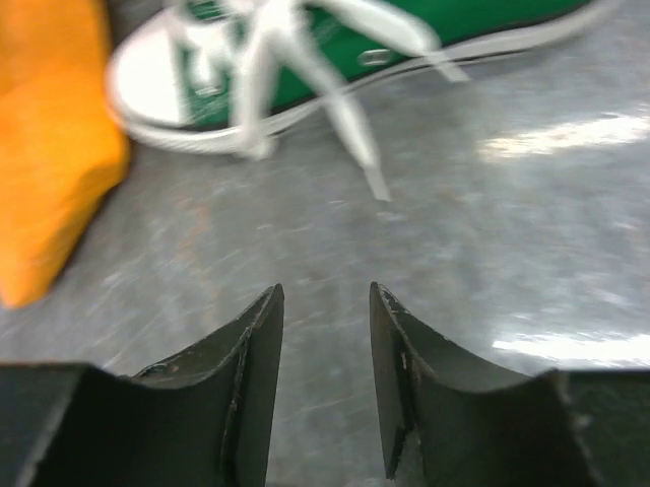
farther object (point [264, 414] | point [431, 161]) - Point [431, 161].
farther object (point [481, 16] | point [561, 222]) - Point [561, 222].
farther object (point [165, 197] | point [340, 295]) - Point [165, 197].
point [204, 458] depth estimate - 6 centimetres.
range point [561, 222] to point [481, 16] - 9 centimetres.
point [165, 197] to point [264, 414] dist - 19 centimetres.
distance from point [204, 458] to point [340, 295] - 15 centimetres.
